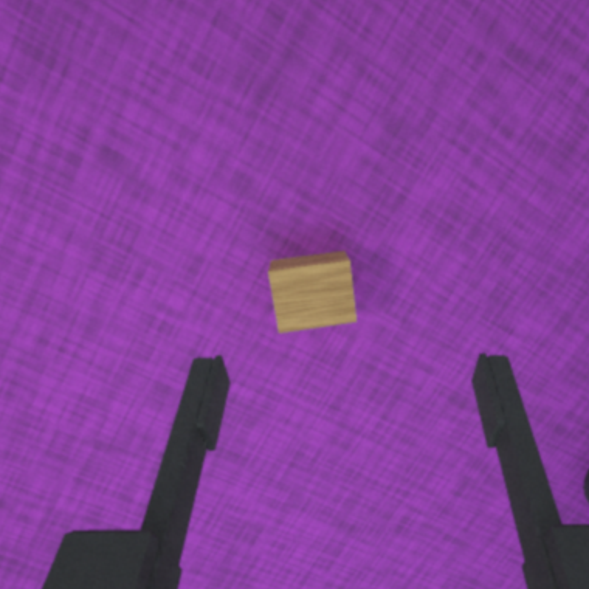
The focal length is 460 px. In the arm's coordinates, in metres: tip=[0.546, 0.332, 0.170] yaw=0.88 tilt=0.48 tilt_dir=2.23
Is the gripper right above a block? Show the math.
Block: pixel (312, 292)
Spot straight below the gripper: (325, 274)
Error right in the image ~ -0.007 m
Error up in the image ~ -0.009 m
Image right, in the arm's axes = (cos(yaw), sin(yaw)) = (cos(0.88), sin(0.88)) = (0.637, 0.771)
Image up, in the arm's axes = (-sin(yaw), cos(yaw)) = (-0.771, 0.637)
Move = error right * image right + error up * image up = -0.007 * (0.637, 0.771) + (-0.009) * (-0.771, 0.637) = (0.002, -0.011) m
Goal = tip + move = (0.546, 0.332) + (0.002, -0.011) = (0.548, 0.321) m
Length of the move = sqrt(0.002**2 + (-0.011)**2) = 0.011 m
Lined up (within 0.02 m)? 0.011 < 0.02, so yes
